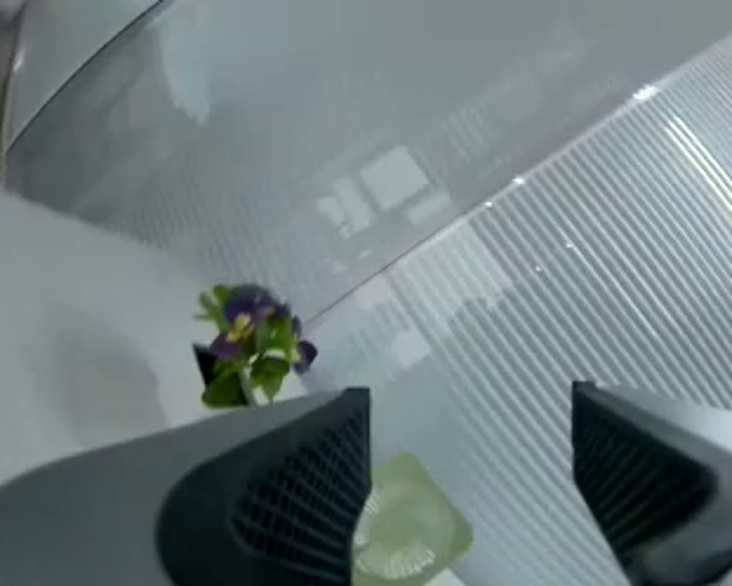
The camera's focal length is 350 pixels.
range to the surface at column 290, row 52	26.4 inches
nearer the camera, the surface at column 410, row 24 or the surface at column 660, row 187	the surface at column 660, row 187
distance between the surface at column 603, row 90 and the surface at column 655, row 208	10.1 inches
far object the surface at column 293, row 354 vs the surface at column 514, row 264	the surface at column 514, row 264
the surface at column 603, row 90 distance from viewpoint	19.6 inches
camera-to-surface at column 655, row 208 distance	18.6 inches
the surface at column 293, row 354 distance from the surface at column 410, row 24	26.3 inches
